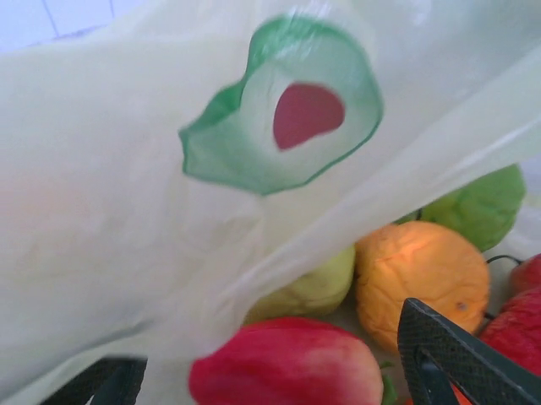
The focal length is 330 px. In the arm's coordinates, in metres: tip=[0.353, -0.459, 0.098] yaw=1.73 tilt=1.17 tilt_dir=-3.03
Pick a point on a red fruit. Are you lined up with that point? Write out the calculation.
Red fruit: pixel (287, 371)
Going straight down, the gripper lands at: (263, 355)
Gap right in the picture ≈ 0.009 m
Gap up in the picture ≈ -0.006 m
Picture right, in the arm's axes = (cos(yaw), sin(yaw)) = (cos(1.73), sin(1.73)) = (-0.159, 0.987)
Picture up, in the arm's axes = (-sin(yaw), cos(yaw)) = (-0.987, -0.159)
Move = gap right * picture right + gap up * picture up = 0.009 * (-0.159, 0.987) + (-0.006) * (-0.987, -0.159) = (0.004, 0.010) m
New position = tip + move = (0.353, -0.459) + (0.004, 0.010) = (0.357, -0.449) m
Distance to move = sqrt(0.004^2 + 0.010^2) = 0.011 m
Lined up (within 0.02 m)? 0.011 < 0.02, so yes
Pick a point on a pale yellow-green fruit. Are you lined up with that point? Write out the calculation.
Pale yellow-green fruit: pixel (318, 287)
Going straight down, the gripper lands at: (263, 355)
Gap right in the picture ≈ 0.024 m
Gap up in the picture ≈ 0.031 m
Picture right, in the arm's axes = (cos(yaw), sin(yaw)) = (cos(1.73), sin(1.73)) = (-0.159, 0.987)
Picture up, in the arm's axes = (-sin(yaw), cos(yaw)) = (-0.987, -0.159)
Move = gap right * picture right + gap up * picture up = 0.024 * (-0.159, 0.987) + 0.031 * (-0.987, -0.159) = (-0.034, 0.019) m
New position = tip + move = (0.353, -0.459) + (-0.034, 0.019) = (0.319, -0.440) m
Distance to move = sqrt((-0.034)^2 + 0.019^2) = 0.039 m
Lined up (within 0.02 m)? 0.039 >= 0.02, so no
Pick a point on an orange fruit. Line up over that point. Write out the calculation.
Orange fruit: pixel (419, 283)
Going straight down, the gripper lands at: (263, 355)
Gap right in the picture ≈ 0.067 m
Gap up in the picture ≈ 0.029 m
Picture right, in the arm's axes = (cos(yaw), sin(yaw)) = (cos(1.73), sin(1.73)) = (-0.159, 0.987)
Picture up, in the arm's axes = (-sin(yaw), cos(yaw)) = (-0.987, -0.159)
Move = gap right * picture right + gap up * picture up = 0.067 * (-0.159, 0.987) + 0.029 * (-0.987, -0.159) = (-0.039, 0.062) m
New position = tip + move = (0.353, -0.459) + (-0.039, 0.062) = (0.314, -0.397) m
Distance to move = sqrt((-0.039)^2 + 0.062^2) = 0.073 m
Lined up before the move (within 0.02 m)? 0.073 >= 0.02, so no
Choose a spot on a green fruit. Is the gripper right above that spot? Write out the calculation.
Green fruit: pixel (482, 207)
Going straight down, the gripper lands at: (263, 355)
Gap right in the picture ≈ 0.113 m
Gap up in the picture ≈ 0.072 m
Picture right, in the arm's axes = (cos(yaw), sin(yaw)) = (cos(1.73), sin(1.73)) = (-0.159, 0.987)
Picture up, in the arm's axes = (-sin(yaw), cos(yaw)) = (-0.987, -0.159)
Move = gap right * picture right + gap up * picture up = 0.113 * (-0.159, 0.987) + 0.072 * (-0.987, -0.159) = (-0.089, 0.100) m
New position = tip + move = (0.353, -0.459) + (-0.089, 0.100) = (0.264, -0.359) m
Distance to move = sqrt((-0.089)^2 + 0.100^2) = 0.134 m
Lined up (within 0.02 m)? 0.134 >= 0.02, so no
